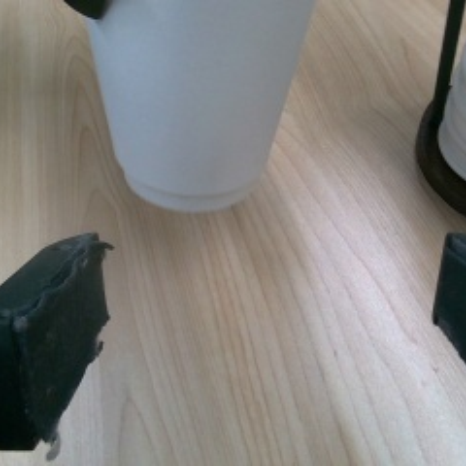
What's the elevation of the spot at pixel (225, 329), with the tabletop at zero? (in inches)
approximately 0.0 inches
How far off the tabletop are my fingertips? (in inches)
approximately 3.5 inches
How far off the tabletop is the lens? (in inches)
approximately 7.4 inches
